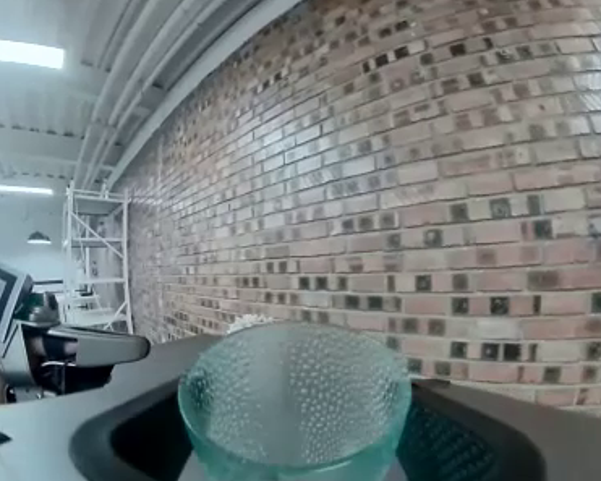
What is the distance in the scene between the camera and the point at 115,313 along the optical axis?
7.468 feet

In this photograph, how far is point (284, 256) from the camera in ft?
3.02

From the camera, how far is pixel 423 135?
62.6 centimetres

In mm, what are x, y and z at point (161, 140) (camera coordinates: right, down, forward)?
(-1144, -845, 1793)

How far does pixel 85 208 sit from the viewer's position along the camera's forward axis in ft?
7.22

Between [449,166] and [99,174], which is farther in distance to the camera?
[99,174]

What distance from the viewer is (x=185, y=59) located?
173.1 centimetres

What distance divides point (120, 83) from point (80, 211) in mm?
1541

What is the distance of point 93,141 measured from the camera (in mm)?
2150

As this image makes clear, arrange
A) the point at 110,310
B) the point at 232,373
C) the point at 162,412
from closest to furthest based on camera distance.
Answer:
the point at 162,412 < the point at 232,373 < the point at 110,310

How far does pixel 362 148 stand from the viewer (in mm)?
742

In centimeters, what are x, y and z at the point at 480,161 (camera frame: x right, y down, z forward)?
(45.9, -20.8, 53.5)

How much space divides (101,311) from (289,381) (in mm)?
3376

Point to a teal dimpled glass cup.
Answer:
(295, 434)

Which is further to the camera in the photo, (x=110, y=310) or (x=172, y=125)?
(x=110, y=310)

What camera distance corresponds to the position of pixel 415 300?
2.056 feet

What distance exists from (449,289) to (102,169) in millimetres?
4148

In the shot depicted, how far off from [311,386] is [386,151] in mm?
733
